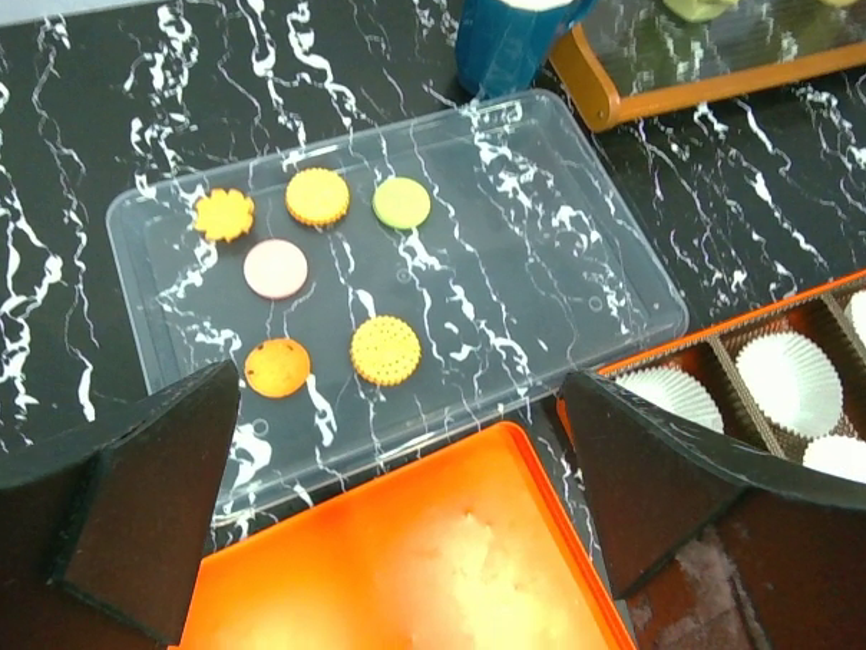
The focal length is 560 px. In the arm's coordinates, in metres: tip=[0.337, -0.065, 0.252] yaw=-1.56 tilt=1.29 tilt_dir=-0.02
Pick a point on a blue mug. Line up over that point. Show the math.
Blue mug: pixel (503, 43)
Where the gripper would land: (371, 486)
Error right in the image ≈ 0.086 m
Error up in the image ≈ 0.313 m
Image right, in the arm's axes = (cos(yaw), sin(yaw)) = (cos(-1.56), sin(-1.56)) = (0.011, -1.000)
Image up, in the arm's axes = (-sin(yaw), cos(yaw)) = (1.000, 0.011)
Move = error right × image right + error up × image up = 0.086 × (0.011, -1.000) + 0.313 × (1.000, 0.011) = (0.314, -0.083) m
Goal = tip + move = (0.337, -0.065) + (0.314, -0.083) = (0.651, -0.148) m
Length of the move = √(0.314² + (-0.083)²) = 0.325 m
Already lined up (within 0.02 m)? 0.325 ≥ 0.02, so no
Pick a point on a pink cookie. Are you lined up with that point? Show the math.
Pink cookie: pixel (274, 263)
Where the gripper would land: (371, 486)
Error right in the image ≈ -0.075 m
Error up in the image ≈ 0.154 m
Image right, in the arm's axes = (cos(yaw), sin(yaw)) = (cos(-1.56), sin(-1.56)) = (0.011, -1.000)
Image up, in the arm's axes = (-sin(yaw), cos(yaw)) = (1.000, 0.011)
Move = error right × image right + error up × image up = -0.075 × (0.011, -1.000) + 0.154 × (1.000, 0.011) = (0.153, 0.077) m
Goal = tip + move = (0.337, -0.065) + (0.153, 0.077) = (0.490, 0.012) m
Length of the move = √(0.153² + 0.077²) = 0.171 m
Lined up (within 0.02 m)? 0.171 ≥ 0.02, so no
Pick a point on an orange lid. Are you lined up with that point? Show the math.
Orange lid: pixel (453, 550)
Where the gripper would land: (371, 486)
Error right in the image ≈ 0.055 m
Error up in the image ≈ -0.038 m
Image right, in the arm's axes = (cos(yaw), sin(yaw)) = (cos(-1.56), sin(-1.56)) = (0.011, -1.000)
Image up, in the arm's axes = (-sin(yaw), cos(yaw)) = (1.000, 0.011)
Move = error right × image right + error up × image up = 0.055 × (0.011, -1.000) + (-0.038) × (1.000, 0.011) = (-0.037, -0.055) m
Goal = tip + move = (0.337, -0.065) + (-0.037, -0.055) = (0.300, -0.120) m
Length of the move = √((-0.037)² + (-0.055)²) = 0.066 m
Lined up (within 0.02 m)? 0.066 ≥ 0.02, so no
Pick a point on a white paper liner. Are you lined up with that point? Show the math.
White paper liner: pixel (790, 378)
Where the gripper would land: (371, 486)
Error right in the image ≈ 0.293 m
Error up in the image ≈ 0.075 m
Image right, in the arm's axes = (cos(yaw), sin(yaw)) = (cos(-1.56), sin(-1.56)) = (0.011, -1.000)
Image up, in the arm's axes = (-sin(yaw), cos(yaw)) = (1.000, 0.011)
Move = error right × image right + error up × image up = 0.293 × (0.011, -1.000) + 0.075 × (1.000, 0.011) = (0.078, -0.292) m
Goal = tip + move = (0.337, -0.065) + (0.078, -0.292) = (0.415, -0.357) m
Length of the move = √(0.078² + (-0.292)²) = 0.302 m
Lined up (within 0.02 m)? 0.302 ≥ 0.02, so no
